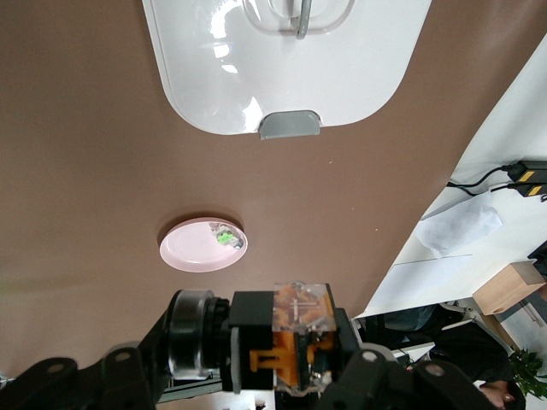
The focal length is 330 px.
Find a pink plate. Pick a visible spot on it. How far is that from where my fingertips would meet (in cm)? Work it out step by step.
Where the fingertips would meet: pixel (255, 333), depth ≈ 16.4 cm
Pink plate: pixel (191, 247), depth ≈ 68.8 cm
Forward = object depth - fingertip depth = 68.8 - 16.4 = 52.4 cm
Right of the fingertips ≈ -16.7 cm
Down from the fingertips ≈ 1.8 cm
Distance = √(forward² + right² + down²) = √(52.4² + (-16.7)² + 1.8²) = 55.0 cm
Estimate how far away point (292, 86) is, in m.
0.31
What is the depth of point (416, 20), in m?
0.29
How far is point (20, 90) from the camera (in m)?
0.40
